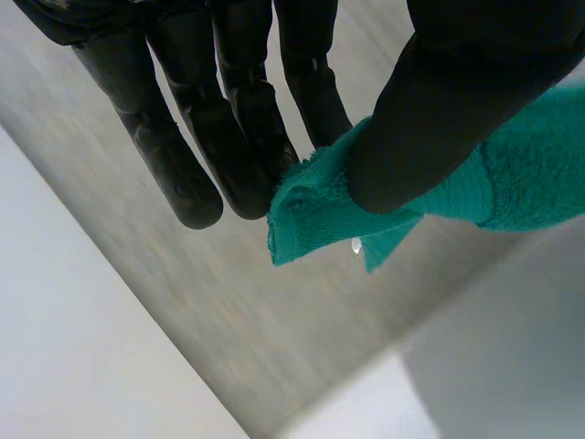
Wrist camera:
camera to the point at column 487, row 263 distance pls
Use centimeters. 57.0
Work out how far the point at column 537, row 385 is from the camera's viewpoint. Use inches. 13.3
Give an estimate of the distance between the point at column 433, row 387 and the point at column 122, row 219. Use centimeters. 52.0
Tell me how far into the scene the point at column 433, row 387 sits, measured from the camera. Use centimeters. 43.2
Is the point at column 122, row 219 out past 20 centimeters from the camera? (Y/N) Y
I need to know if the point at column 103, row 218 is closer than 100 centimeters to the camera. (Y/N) Y
